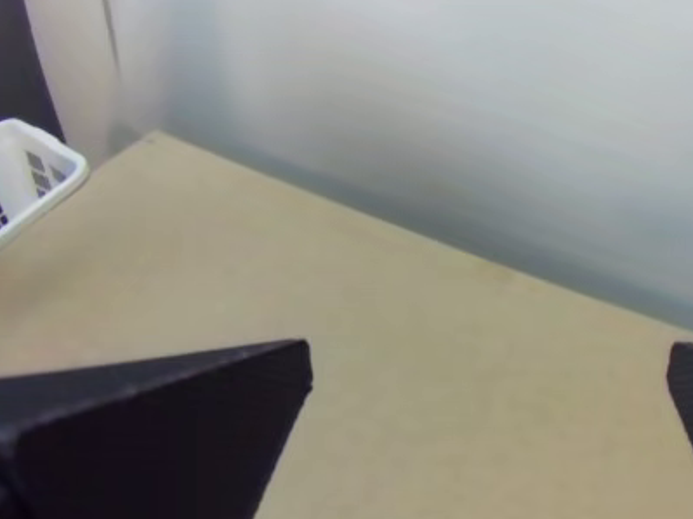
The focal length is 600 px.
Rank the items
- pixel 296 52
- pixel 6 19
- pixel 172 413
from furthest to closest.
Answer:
pixel 6 19, pixel 296 52, pixel 172 413

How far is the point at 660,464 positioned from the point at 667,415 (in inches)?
1.93

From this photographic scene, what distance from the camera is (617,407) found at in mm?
450

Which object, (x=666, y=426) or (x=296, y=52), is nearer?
(x=666, y=426)

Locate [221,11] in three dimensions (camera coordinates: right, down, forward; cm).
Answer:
(-20.8, -37.0, 85.2)

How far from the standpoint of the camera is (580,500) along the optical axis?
0.396m

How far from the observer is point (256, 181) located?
76.2 cm

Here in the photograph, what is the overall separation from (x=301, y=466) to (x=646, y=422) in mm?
283

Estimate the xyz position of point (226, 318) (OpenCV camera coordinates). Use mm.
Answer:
(-121, 59, 590)

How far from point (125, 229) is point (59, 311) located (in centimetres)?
14.3

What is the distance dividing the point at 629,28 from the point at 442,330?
0.337m

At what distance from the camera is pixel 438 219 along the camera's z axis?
0.801 m

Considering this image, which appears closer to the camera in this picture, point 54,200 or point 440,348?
point 440,348

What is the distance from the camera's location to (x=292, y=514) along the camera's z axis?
1.402 feet

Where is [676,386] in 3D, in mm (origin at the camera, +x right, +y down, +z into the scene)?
(59, 25, 96)

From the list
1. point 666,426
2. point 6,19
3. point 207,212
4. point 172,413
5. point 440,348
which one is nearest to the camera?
point 172,413

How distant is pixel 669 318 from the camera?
644 millimetres

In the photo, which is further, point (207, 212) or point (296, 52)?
point (296, 52)

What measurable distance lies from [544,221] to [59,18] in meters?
1.272

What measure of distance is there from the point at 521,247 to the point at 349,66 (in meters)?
0.322

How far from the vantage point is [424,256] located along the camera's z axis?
62.0 cm

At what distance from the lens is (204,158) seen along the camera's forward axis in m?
0.826

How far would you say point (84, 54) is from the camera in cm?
128.4
